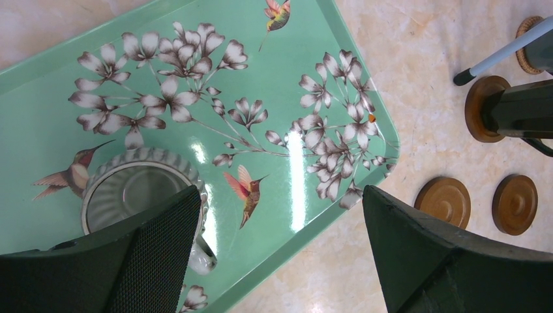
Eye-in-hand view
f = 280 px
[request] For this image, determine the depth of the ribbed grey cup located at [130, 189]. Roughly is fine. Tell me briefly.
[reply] The camera sees the ribbed grey cup located at [130, 189] at a depth of 11 inches.
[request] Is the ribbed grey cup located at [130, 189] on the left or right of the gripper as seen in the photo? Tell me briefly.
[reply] The ribbed grey cup located at [130, 189] lies to the gripper's left.
